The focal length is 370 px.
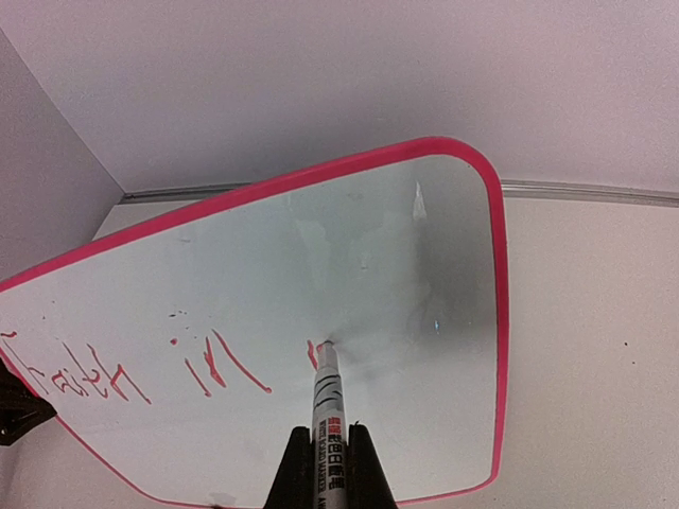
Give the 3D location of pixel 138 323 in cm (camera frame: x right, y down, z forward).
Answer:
(-10.0, 3.6, 16.9)

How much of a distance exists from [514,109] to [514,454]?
378 mm

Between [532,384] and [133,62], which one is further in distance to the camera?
[133,62]

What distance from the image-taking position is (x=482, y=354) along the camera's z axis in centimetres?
16.6

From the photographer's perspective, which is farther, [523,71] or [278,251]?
[523,71]

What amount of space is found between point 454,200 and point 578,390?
0.940 feet

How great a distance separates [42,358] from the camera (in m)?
0.196

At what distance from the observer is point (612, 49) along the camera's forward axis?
0.890 feet

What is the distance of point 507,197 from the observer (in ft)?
1.468

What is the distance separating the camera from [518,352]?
32.3 centimetres

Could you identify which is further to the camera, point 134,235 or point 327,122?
point 327,122

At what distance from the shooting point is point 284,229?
0.455 ft

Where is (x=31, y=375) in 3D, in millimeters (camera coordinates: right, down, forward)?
(-237, 96, 210)

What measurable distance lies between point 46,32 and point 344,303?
67.9cm

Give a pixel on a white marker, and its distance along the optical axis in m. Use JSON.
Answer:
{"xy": [329, 407], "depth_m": 0.105}

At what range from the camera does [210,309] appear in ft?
0.525

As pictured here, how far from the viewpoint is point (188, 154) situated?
0.600m

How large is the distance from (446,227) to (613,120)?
39.6cm
